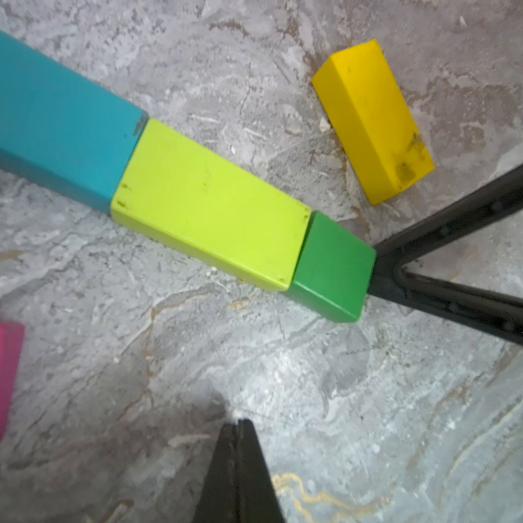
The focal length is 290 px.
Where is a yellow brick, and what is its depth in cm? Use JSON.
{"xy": [354, 82], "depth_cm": 11.7}
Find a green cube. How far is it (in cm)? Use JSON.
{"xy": [330, 282], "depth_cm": 10.1}
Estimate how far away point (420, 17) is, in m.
0.164
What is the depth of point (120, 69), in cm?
10.0
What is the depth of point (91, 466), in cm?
8.3
